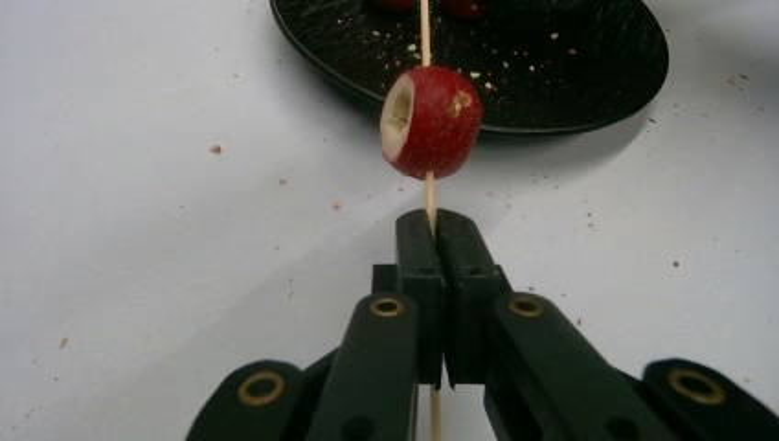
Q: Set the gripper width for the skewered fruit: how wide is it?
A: Approximately 2.3cm.
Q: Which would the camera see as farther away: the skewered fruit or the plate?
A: The plate.
